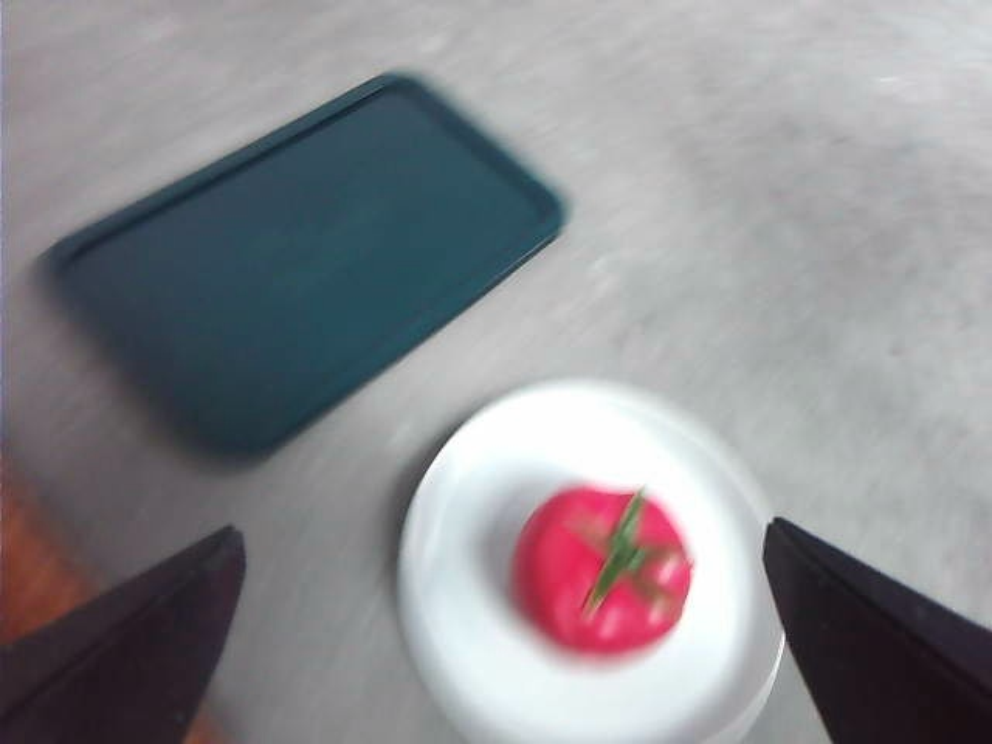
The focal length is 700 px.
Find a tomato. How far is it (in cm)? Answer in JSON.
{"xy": [600, 561], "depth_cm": 28.3}
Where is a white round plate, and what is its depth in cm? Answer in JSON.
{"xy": [507, 688], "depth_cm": 31.5}
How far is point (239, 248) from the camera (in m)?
0.396
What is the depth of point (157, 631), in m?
0.097
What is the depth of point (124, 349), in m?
0.354
